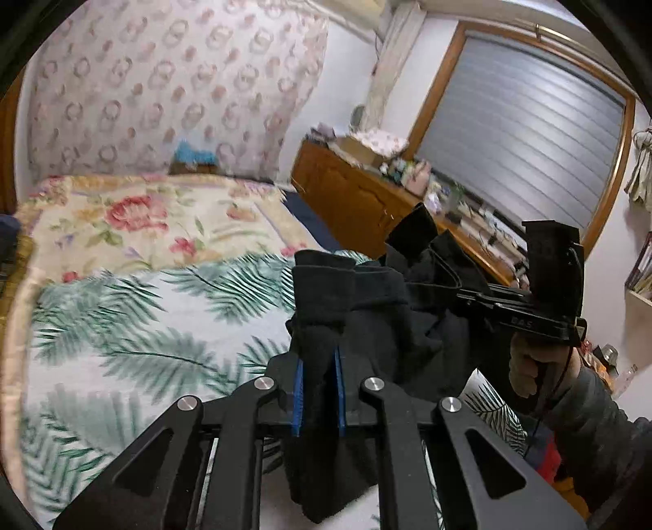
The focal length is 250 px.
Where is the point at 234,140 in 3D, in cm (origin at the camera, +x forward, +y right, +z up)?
(164.0, -65.1, 101.1)

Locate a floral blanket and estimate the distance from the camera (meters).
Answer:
(143, 220), 0.720 meters

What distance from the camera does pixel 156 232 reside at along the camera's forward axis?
0.70m

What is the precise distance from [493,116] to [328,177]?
51.38 inches

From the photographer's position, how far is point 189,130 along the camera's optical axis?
1.41m

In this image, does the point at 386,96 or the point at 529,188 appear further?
the point at 386,96

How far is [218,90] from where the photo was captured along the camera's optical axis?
1.32 metres

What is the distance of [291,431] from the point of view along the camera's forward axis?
0.06m

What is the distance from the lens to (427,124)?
1.55 metres

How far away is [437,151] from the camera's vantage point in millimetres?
1552

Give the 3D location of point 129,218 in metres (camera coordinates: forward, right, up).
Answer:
(0.697, -0.679, 0.202)

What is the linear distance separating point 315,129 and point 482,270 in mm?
1696

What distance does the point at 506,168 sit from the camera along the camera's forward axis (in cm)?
117.5

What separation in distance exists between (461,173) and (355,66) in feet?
4.32

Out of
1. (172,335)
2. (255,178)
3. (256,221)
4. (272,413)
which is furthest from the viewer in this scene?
(255,178)

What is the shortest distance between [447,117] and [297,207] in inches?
52.73

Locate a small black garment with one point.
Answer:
[367, 318]

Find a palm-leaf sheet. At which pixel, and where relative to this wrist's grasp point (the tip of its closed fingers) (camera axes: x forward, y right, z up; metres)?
[135,334], offset (0.056, -0.174, -0.021)

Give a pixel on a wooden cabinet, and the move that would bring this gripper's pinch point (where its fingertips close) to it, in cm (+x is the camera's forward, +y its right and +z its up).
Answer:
(359, 196), offset (143.4, 25.0, 54.0)

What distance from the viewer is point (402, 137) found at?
1678 mm

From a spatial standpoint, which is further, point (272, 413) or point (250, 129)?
point (250, 129)
